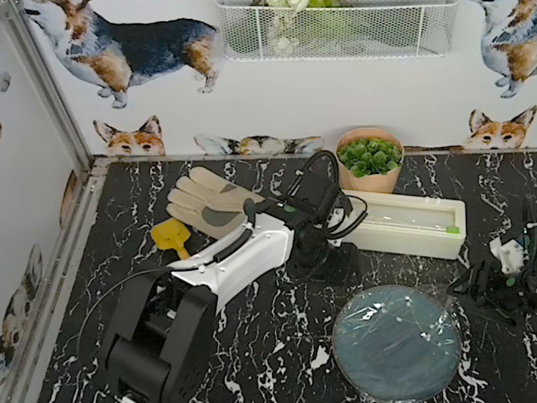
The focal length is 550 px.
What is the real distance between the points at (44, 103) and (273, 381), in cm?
71.6
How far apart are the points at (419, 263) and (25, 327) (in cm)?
75.3
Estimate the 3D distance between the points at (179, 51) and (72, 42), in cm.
20.0
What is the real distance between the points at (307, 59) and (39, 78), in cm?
54.1
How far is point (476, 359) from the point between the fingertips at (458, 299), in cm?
10.6
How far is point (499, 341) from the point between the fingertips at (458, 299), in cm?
10.8
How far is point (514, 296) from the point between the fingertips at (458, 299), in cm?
13.4
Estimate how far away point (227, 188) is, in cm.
116.7
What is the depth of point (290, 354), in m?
0.942
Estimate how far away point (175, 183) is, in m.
1.180
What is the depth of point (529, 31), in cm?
105.7
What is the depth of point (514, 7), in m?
1.021
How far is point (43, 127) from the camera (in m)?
1.143
